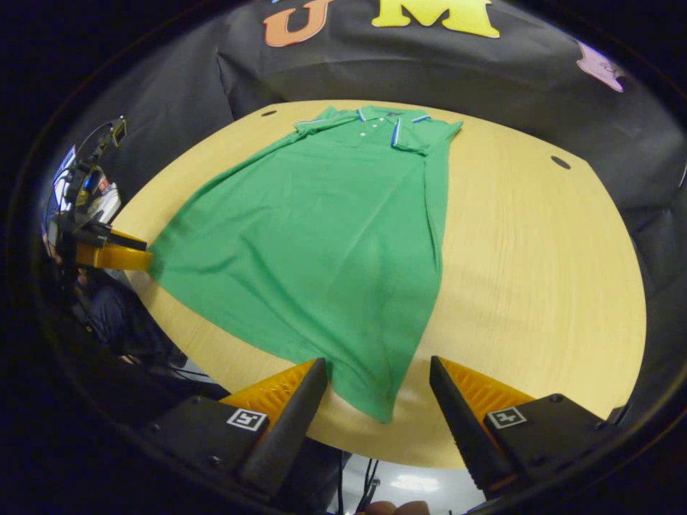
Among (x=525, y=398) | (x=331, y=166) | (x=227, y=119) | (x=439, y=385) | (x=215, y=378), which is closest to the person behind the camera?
(x=525, y=398)

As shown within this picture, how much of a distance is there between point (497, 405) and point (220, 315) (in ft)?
0.732

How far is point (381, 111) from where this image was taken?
0.456m

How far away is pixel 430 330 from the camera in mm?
156

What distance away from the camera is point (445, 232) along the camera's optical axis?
0.687 feet

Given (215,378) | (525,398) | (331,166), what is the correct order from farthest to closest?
(331,166)
(215,378)
(525,398)

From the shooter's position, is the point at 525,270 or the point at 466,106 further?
the point at 466,106

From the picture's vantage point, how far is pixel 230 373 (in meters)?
0.155

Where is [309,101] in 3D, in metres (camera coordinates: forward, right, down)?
(0.642, -0.150, -0.646)

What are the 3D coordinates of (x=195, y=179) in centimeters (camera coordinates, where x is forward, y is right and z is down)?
(37.7, -31.6, -18.5)

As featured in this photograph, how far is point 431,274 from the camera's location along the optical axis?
18.3cm

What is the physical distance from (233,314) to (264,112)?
829 millimetres

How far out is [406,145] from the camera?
1.036 feet

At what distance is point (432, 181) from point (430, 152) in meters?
0.089

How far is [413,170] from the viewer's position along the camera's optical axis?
277mm

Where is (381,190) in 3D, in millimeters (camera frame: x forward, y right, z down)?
(257, 43, -90)

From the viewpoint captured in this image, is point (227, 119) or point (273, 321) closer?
point (273, 321)

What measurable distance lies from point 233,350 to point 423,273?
183 mm

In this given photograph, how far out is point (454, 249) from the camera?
0.643ft

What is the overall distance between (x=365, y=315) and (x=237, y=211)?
22.0cm

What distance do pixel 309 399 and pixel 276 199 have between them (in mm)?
250

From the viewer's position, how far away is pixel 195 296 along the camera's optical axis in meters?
0.204
